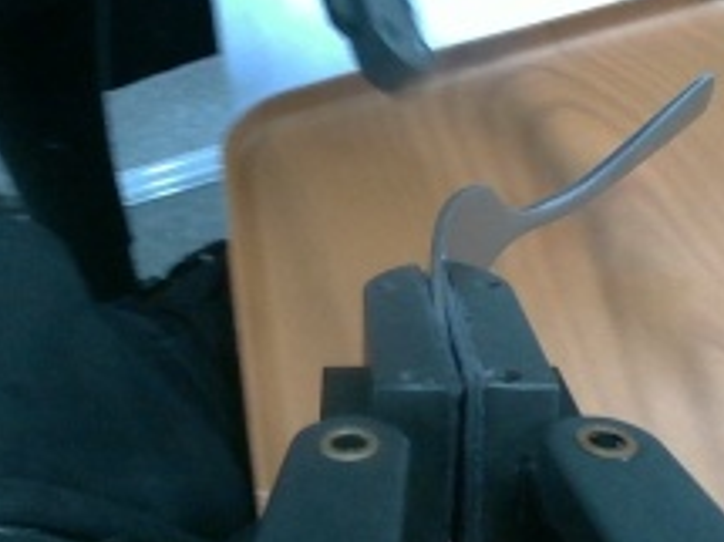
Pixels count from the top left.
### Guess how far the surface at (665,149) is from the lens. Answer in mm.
I'd say 280 millimeters.

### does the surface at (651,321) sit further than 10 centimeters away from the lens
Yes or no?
Yes

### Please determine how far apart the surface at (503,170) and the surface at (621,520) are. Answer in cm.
Just about 24 centimeters.

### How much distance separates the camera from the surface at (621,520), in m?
0.06 meters.

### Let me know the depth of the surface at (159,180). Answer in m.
Roughly 1.49 meters.

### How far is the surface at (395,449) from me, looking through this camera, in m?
About 0.07 meters from the camera.

